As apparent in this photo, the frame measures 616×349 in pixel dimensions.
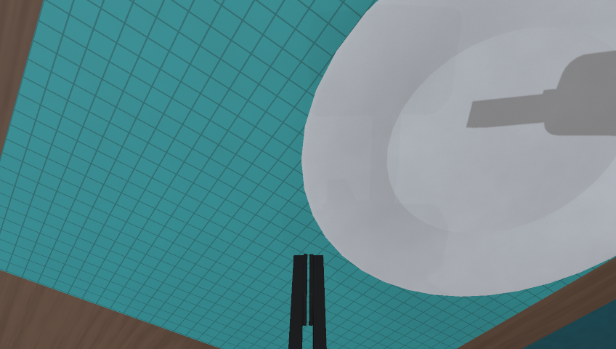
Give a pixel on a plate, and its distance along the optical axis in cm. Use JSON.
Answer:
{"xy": [468, 143], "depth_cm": 22.2}

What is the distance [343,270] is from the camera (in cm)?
29.5

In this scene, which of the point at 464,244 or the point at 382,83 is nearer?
the point at 382,83

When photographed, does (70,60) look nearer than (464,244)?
Yes

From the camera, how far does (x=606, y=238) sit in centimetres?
25.3

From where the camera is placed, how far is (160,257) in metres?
0.286

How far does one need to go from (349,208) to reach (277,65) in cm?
10.1

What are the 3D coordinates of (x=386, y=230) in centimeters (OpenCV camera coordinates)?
(5.4, 3.9, 25.5)

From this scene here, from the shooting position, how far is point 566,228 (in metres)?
0.256

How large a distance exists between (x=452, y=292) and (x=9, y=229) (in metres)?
0.334

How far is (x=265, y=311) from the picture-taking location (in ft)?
1.069

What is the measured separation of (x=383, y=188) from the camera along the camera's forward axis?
24.0cm

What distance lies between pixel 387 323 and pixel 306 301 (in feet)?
0.842

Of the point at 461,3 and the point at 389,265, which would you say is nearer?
the point at 461,3

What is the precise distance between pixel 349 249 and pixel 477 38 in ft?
0.495

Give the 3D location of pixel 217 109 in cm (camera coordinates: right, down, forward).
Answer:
(-5.3, -3.8, 21.4)

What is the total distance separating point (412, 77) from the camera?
196 millimetres

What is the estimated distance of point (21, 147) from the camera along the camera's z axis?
0.750ft
